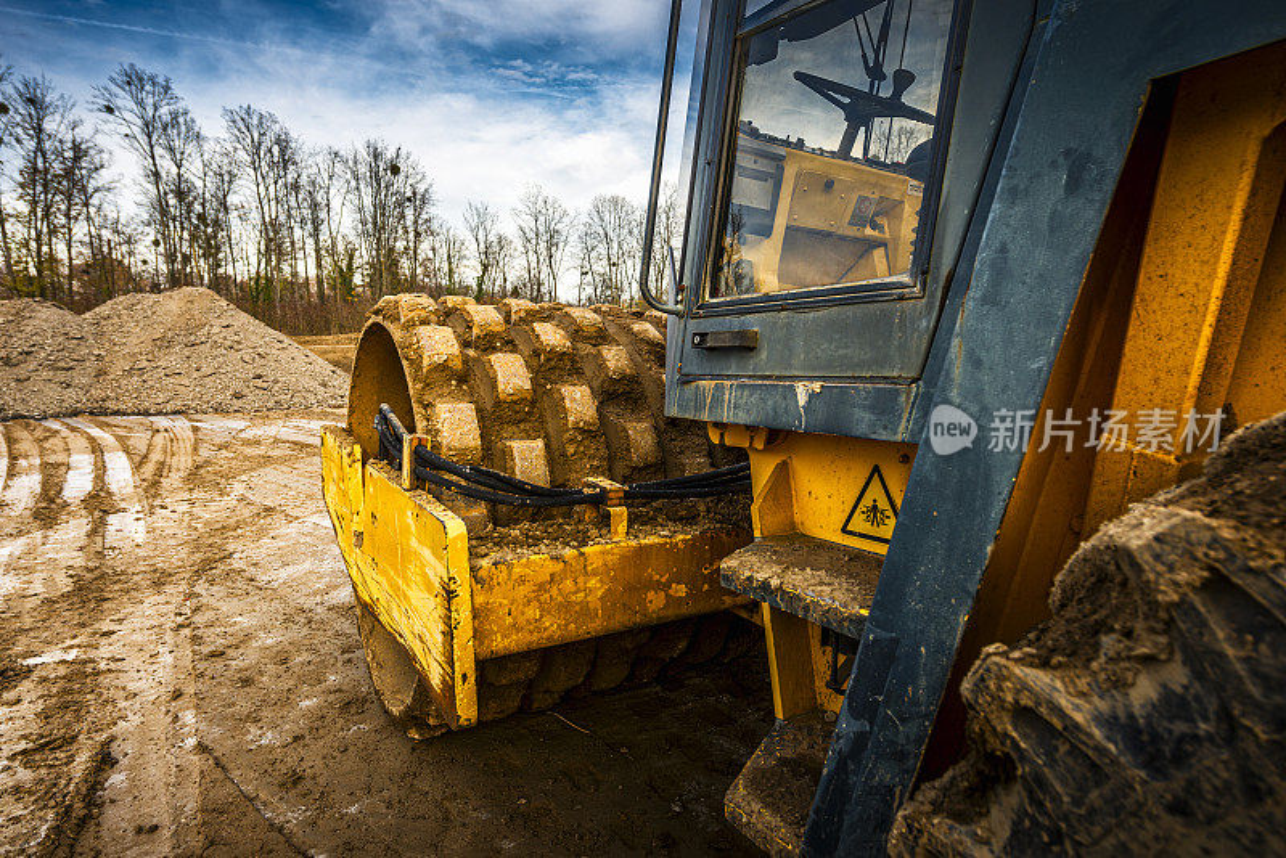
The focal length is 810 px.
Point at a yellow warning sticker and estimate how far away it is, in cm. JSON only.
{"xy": [872, 511], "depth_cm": 183.4}
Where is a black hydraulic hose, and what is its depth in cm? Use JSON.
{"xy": [536, 492], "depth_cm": 245.4}
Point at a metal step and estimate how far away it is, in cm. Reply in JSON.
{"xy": [807, 579], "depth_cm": 172.1}
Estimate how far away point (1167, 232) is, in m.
1.26
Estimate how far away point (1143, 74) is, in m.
1.20
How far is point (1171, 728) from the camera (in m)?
0.96
